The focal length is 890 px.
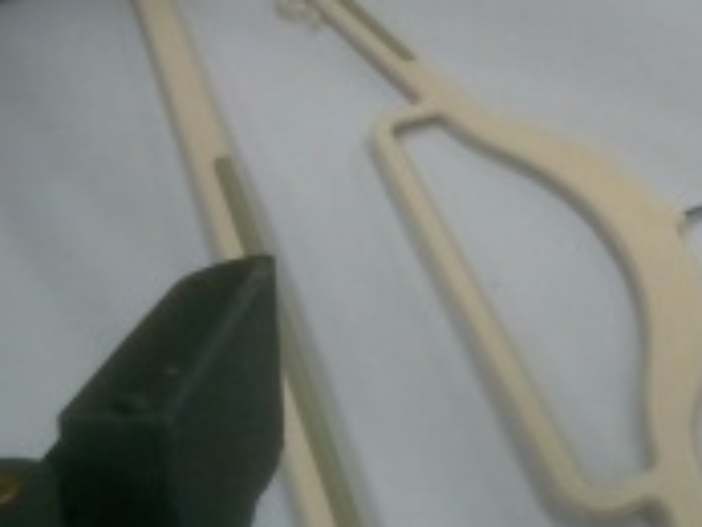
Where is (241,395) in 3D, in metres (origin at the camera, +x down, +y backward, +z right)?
(0.013, -0.090, -0.011)

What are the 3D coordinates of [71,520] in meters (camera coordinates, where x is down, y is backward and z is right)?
(0.021, -0.074, -0.022)

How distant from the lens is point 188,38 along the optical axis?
1.124 feet

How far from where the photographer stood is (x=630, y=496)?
209 mm

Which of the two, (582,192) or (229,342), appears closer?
(229,342)

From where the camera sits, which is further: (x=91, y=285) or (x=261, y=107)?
(x=261, y=107)

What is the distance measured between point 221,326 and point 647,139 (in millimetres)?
235

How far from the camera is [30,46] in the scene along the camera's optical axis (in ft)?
1.138

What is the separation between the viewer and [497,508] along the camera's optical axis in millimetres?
216

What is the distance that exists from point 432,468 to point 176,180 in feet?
0.435

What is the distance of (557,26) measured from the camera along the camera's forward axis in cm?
32.9

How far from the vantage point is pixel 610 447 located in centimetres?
22.2

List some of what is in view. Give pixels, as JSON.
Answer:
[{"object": "flat hanger", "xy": [614, 257]}]

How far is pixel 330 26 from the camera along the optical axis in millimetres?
340

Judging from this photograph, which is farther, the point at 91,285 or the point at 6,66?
the point at 6,66

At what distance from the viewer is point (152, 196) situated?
0.965 feet

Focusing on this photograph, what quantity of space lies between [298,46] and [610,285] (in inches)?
6.02

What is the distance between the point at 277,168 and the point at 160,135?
0.045 metres
